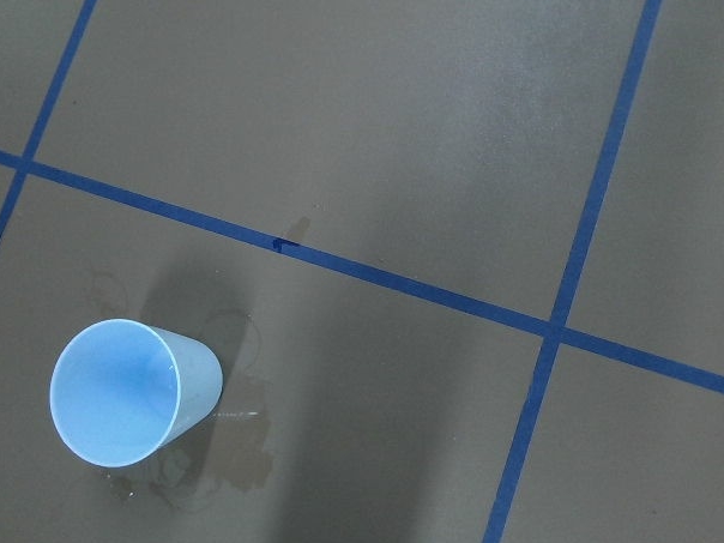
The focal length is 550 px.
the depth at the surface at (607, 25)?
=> 36.3 centimeters
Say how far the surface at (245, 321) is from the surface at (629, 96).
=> 29.2 centimeters
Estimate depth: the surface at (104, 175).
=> 40.1 centimeters
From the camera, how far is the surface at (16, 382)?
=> 39.3 centimeters
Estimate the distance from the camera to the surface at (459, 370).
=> 35.0 centimeters
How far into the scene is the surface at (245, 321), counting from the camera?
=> 37.4 centimeters
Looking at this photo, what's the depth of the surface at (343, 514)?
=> 35.0 centimeters
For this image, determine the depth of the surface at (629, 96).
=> 35.6 centimeters
